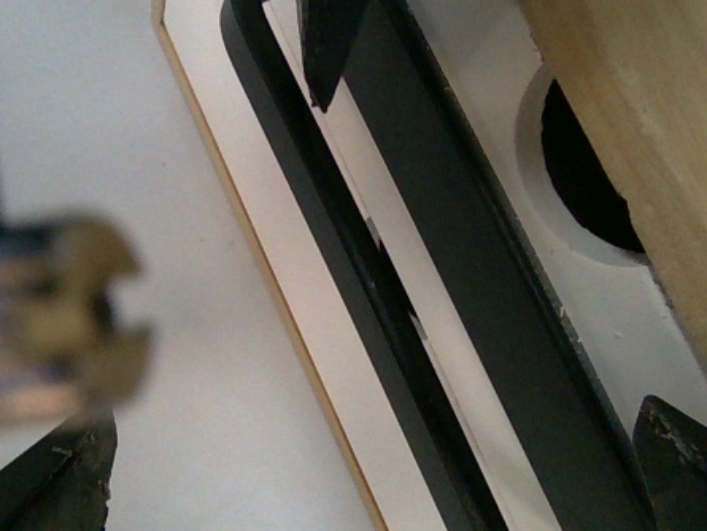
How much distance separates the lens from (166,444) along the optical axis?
25.7 cm

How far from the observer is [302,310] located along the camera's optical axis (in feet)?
0.860

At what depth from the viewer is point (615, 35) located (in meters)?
0.109

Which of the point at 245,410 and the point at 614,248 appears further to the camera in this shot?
the point at 245,410

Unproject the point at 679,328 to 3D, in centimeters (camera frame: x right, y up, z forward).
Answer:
(5.6, -1.1, 11.2)

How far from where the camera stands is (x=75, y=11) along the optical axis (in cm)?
29.5

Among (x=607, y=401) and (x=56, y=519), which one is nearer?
(x=56, y=519)

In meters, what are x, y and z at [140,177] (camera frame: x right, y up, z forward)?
(-0.097, 0.040, 0.284)

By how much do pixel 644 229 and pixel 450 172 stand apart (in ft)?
0.139

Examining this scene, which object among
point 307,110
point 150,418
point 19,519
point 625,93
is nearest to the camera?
point 19,519

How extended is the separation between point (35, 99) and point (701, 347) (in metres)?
0.278

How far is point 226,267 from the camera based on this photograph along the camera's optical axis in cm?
28.5

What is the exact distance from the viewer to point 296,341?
0.918 feet

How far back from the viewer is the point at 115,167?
0.281 metres

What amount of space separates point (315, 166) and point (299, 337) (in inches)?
6.27

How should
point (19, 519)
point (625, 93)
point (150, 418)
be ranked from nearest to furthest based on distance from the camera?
point (19, 519)
point (625, 93)
point (150, 418)

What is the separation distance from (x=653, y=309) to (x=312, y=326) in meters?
0.161

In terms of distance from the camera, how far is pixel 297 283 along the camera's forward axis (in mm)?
257

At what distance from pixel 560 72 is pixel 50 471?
0.334 feet

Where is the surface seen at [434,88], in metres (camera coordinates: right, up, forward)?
(0.017, 0.038, 0.136)

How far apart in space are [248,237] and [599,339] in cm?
19.1

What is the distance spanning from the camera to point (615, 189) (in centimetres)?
12.1
